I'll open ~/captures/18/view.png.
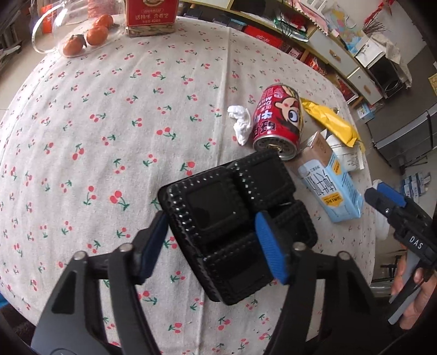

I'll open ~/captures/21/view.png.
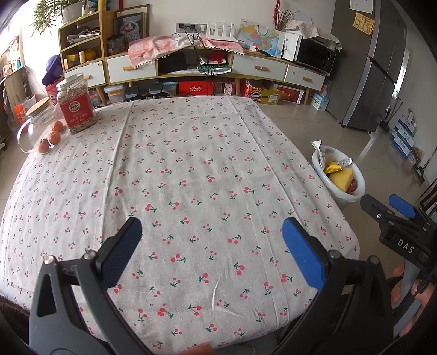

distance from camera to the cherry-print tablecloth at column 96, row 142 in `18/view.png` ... 0.134 meters.
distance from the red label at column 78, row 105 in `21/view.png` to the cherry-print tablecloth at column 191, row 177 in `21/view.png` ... 0.355 meters.
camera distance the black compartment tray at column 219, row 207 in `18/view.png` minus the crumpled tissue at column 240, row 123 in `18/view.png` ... -0.052 meters.
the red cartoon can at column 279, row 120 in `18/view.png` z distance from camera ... 0.153 meters.
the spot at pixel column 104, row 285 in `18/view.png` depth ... 0.097 meters.
